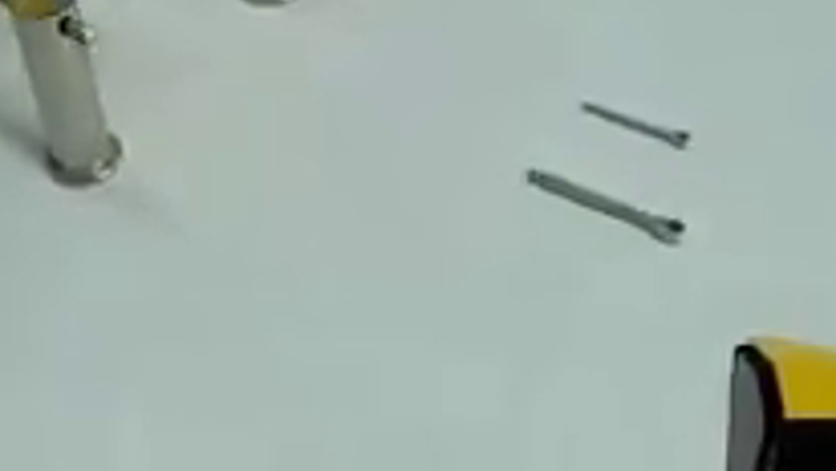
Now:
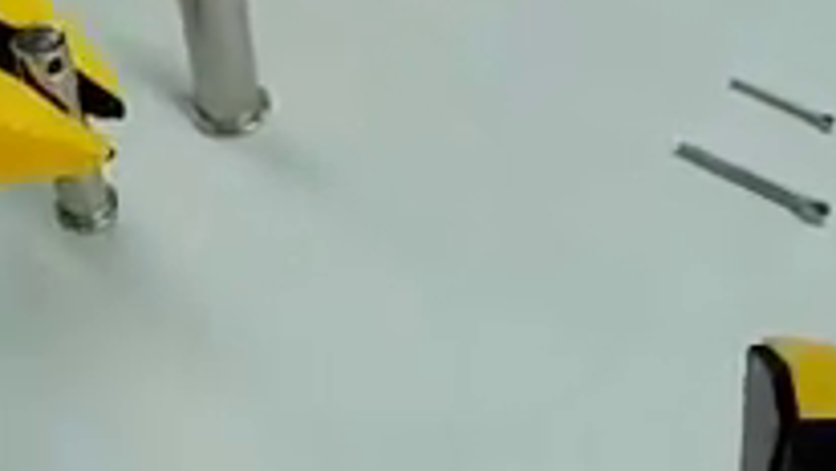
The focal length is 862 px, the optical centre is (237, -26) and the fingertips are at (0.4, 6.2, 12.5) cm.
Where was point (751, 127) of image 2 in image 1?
[603, 149]
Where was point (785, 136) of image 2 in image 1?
[638, 155]
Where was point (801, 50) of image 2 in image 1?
[663, 64]
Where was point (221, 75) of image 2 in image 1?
[69, 125]
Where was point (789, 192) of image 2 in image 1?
[642, 212]
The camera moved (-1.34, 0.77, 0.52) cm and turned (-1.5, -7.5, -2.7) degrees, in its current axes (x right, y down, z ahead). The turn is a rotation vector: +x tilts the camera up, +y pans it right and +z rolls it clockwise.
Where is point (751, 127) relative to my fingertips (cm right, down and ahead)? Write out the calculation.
Match in image 1: (603, 149)
Lens distortion: too large to triangulate
Depth: about 23.4 cm
Right of the camera: about 16.2 cm
Down from the camera: about 4.8 cm
From the fingertips = (right, down, depth) - fingertips = (16.2, 4.8, 23.4) - (0.4, 6.2, 12.5) = (15.8, -1.4, 10.9) cm
Would the fingertips close on that exact spot? no
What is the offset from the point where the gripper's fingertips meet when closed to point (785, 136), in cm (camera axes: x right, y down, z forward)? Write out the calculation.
Match in image 1: (638, 155)
Lens distortion: too large to triangulate
Depth: about 22.8 cm
Right of the camera: about 17.2 cm
Down from the camera: about 5.1 cm
From the fingertips = (right, down, depth) - fingertips = (17.2, 5.1, 22.8) - (0.4, 6.2, 12.5) = (16.8, -1.1, 10.3) cm
Would the fingertips close on that exact spot? no
